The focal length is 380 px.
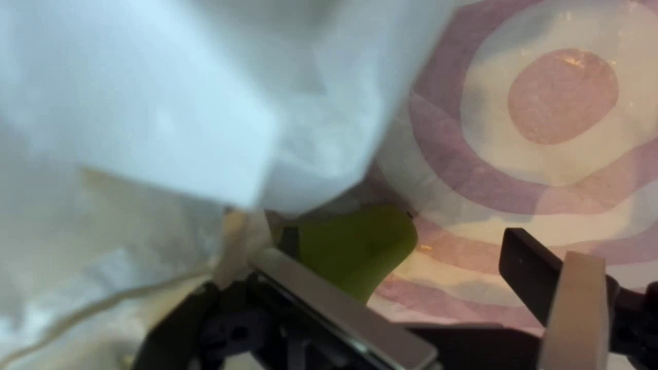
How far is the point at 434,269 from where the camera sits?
224 millimetres

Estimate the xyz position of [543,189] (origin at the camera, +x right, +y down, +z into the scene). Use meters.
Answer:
(0.109, 0.001, 0.193)

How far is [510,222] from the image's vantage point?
203 mm

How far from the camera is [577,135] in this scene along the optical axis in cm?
17.7

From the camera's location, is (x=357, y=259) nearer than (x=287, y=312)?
No

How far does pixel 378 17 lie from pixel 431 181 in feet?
0.28

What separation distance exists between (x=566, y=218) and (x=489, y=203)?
4.1 cm

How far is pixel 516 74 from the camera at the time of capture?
165 millimetres

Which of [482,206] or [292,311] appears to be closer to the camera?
[292,311]

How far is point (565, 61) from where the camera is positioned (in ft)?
0.53

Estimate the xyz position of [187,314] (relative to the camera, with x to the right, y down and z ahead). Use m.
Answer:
(-0.034, 0.031, 0.091)

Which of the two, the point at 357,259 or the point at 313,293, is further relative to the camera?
the point at 357,259

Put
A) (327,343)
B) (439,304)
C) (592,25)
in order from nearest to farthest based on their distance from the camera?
(327,343) < (592,25) < (439,304)

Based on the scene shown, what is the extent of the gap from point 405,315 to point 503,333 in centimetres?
15.8

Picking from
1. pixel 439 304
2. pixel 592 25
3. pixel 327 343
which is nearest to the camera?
pixel 327 343

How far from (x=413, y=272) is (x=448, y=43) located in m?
0.13

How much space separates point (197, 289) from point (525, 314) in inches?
8.32

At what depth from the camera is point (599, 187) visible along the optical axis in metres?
0.19

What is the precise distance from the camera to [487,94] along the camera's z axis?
171 millimetres

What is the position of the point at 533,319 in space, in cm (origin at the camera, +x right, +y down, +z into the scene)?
(12.6, 8.2, 23.4)

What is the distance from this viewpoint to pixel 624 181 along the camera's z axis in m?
0.18

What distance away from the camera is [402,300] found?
23.9cm

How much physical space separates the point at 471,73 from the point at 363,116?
0.166 feet
